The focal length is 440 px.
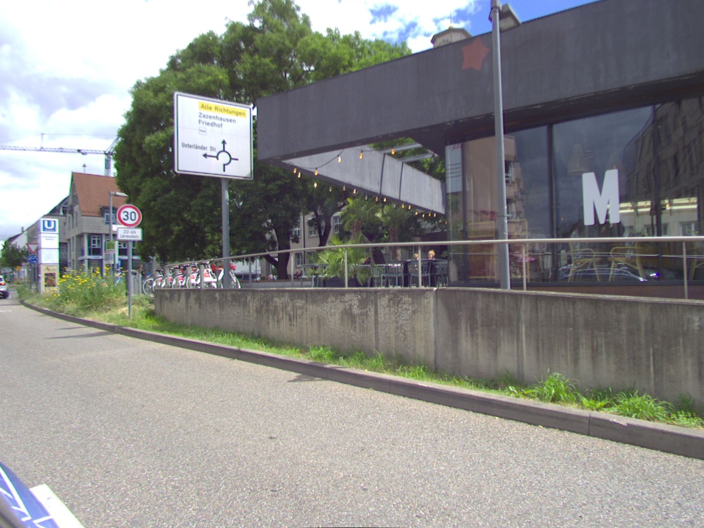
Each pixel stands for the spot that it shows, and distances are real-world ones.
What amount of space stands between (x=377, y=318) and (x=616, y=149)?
6671 millimetres

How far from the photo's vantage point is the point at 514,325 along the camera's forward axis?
4.76 metres

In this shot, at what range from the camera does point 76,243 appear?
65.8m

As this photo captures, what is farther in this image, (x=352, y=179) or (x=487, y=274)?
(x=352, y=179)

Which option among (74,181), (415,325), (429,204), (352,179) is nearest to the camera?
(415,325)

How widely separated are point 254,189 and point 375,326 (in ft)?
57.7

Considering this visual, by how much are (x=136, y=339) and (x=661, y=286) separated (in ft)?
32.3

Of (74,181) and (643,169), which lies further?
(74,181)

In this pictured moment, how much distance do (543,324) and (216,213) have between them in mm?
21052

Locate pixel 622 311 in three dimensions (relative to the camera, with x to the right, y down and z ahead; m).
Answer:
(2.51, 0.43, 4.07)

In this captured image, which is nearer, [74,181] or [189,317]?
[189,317]

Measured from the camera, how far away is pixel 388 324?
5970 millimetres

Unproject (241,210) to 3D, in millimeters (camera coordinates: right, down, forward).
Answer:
(-5755, -2685, 22961)

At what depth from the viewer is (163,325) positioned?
11.3 meters

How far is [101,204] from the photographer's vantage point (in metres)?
66.2

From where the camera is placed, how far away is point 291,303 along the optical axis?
7.59 meters

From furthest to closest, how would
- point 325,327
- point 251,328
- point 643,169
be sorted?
point 643,169
point 251,328
point 325,327

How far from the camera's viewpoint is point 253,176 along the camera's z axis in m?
10.8

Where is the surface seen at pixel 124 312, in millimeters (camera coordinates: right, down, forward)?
(-6622, 1364, 12853)

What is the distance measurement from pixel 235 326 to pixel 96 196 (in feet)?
227

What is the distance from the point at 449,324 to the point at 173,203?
21.7m

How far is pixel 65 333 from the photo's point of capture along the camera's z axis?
1115 cm

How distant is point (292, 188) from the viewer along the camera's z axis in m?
22.9
